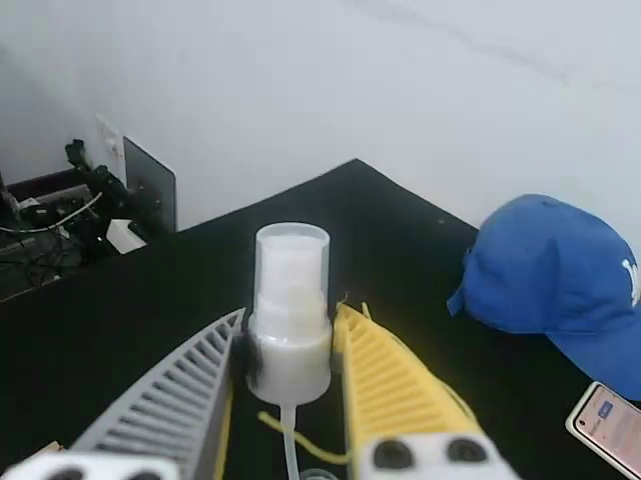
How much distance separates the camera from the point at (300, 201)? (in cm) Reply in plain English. Relative to the camera, the point at (300, 201) sits at a depth of 66.3cm.
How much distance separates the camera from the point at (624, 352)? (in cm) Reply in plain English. Relative to the camera, the point at (624, 352) sits at a depth of 44.9cm.
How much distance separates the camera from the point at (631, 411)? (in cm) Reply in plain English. Relative to the camera, the point at (631, 411) sits at a depth of 43.3cm.
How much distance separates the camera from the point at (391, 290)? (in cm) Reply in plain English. Relative to the camera, the point at (391, 290) sits at a depth of 53.7cm.
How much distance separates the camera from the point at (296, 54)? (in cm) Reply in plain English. Relative to the camera, the point at (296, 54) sits at a depth of 76.7cm.
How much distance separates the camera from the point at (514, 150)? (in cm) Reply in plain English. Relative to the camera, the point at (514, 150) sits at a depth of 57.7cm.
